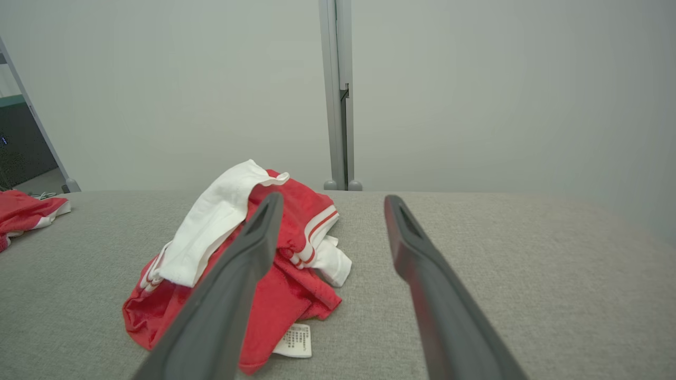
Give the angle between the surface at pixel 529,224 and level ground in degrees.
0°
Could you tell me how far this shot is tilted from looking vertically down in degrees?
64°
